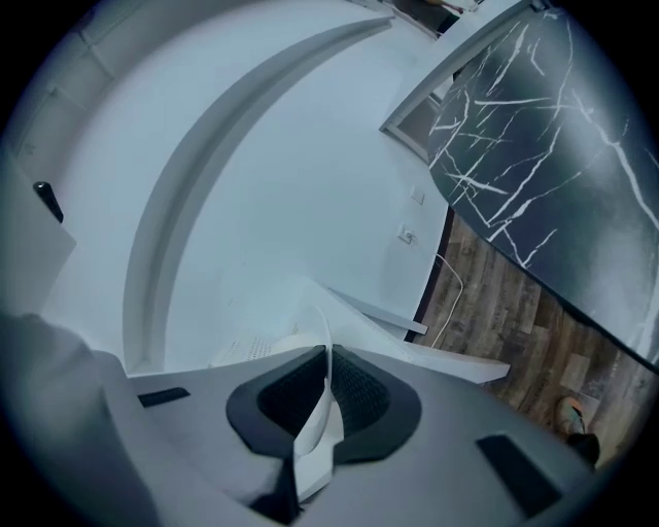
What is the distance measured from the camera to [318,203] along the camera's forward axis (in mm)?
682

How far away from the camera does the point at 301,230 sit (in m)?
0.669

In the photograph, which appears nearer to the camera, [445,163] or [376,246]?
[445,163]

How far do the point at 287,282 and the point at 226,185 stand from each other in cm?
51.4

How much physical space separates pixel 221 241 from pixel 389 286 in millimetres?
838

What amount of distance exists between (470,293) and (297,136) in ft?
3.964

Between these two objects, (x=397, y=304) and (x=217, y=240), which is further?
(x=397, y=304)

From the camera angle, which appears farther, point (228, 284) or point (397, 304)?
point (397, 304)

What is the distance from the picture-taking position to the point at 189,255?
1.781 ft

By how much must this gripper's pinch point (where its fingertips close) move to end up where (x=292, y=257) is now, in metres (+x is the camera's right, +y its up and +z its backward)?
(-0.155, 0.095, -0.561)

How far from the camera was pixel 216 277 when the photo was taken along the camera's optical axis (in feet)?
1.915

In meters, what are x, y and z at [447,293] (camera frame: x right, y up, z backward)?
(0.691, -0.155, -0.792)

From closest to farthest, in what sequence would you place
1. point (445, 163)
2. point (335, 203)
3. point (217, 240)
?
point (445, 163) → point (217, 240) → point (335, 203)

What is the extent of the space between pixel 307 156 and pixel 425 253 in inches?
33.50

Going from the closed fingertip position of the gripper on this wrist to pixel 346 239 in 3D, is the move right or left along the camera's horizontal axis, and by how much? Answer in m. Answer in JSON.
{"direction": "right", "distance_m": 0.084}

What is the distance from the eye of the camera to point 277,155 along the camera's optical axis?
613 millimetres

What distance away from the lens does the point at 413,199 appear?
825mm

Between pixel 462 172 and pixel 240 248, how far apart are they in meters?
0.726

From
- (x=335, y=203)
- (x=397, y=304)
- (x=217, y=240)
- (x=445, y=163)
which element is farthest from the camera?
(x=397, y=304)

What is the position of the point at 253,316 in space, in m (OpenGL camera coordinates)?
(-0.336, -0.216, -0.634)

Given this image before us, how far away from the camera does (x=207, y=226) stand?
55.9cm

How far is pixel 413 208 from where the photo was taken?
827 millimetres

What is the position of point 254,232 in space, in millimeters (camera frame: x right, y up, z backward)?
(-319, 150, -617)

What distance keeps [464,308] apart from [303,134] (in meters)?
1.224

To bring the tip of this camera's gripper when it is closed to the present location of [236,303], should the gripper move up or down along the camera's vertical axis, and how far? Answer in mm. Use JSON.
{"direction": "down", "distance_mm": 101}

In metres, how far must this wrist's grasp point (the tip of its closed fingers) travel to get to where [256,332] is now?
0.666

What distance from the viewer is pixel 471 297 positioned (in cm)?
66.0
